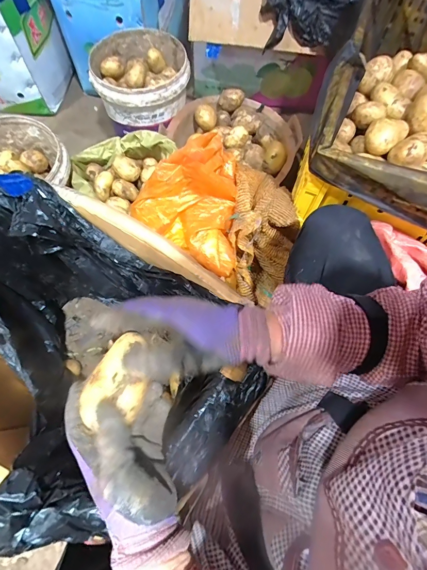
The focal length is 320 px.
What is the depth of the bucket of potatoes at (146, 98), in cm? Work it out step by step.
Edge pixels: (137, 28), (137, 129)
Real size ≈ 28.7 cm
Apparent size = 129 - 28 = 101 px
Distance = focal length × real size / apparent size = 320 × 28.7 / 101 = 90.9 cm
